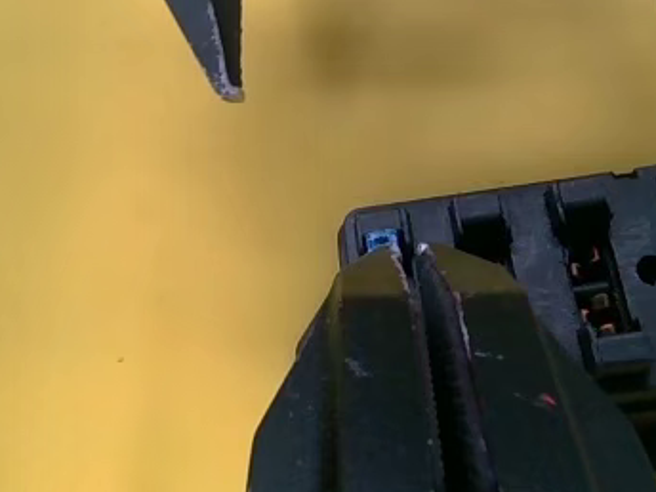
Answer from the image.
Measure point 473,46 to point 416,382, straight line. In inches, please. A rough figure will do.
4 in
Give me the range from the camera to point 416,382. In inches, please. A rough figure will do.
3 in
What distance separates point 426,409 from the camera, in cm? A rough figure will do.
7 cm
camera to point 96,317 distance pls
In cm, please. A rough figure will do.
14 cm
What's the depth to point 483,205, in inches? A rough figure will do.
5 in
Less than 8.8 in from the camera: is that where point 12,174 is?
Yep
